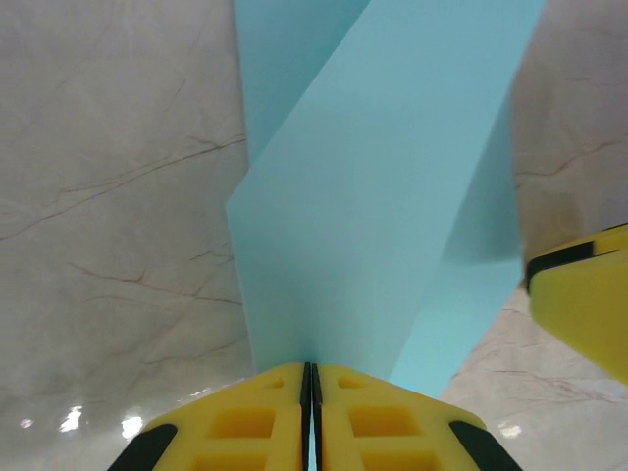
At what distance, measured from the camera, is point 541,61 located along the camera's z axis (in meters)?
0.13

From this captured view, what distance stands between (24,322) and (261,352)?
5.9cm

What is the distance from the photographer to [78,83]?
88 mm

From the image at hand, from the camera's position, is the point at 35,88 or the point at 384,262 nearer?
the point at 35,88

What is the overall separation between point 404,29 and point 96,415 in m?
0.13

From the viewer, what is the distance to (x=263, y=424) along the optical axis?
0.232 feet

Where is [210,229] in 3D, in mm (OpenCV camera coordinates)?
(-26, -2, 102)

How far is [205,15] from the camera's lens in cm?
9.5

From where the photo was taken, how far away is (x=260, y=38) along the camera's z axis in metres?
0.10

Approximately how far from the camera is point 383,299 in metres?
0.11

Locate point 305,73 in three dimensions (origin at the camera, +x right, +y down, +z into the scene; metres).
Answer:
(-0.001, -0.044, 0.103)

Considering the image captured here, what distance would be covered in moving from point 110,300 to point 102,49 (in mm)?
60

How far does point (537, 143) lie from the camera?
0.14 m

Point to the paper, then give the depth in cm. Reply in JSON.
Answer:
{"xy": [378, 196], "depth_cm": 10.8}

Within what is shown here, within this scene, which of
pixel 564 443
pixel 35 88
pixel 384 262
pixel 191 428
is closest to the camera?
pixel 191 428

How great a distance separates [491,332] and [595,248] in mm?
45

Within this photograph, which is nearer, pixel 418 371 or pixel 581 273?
pixel 581 273

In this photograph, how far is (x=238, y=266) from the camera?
0.11 meters
